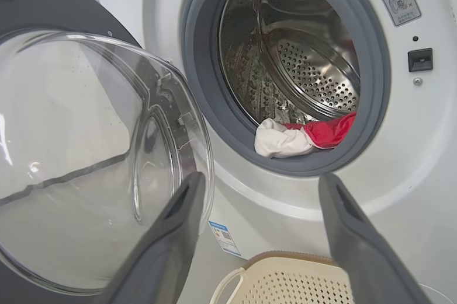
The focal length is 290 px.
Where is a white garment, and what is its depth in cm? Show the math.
Pixel: (283, 142)
Edge pixels: (255, 137), (310, 137)
Apparent size = 310 − 255 = 55 px
Physical size ≈ 9.4 cm
Depth = focal length × physical size ÷ apparent size = 290 × 9.4 ÷ 55 = 49.6 cm
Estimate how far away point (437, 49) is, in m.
0.267
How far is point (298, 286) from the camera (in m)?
0.522
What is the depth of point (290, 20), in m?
0.663
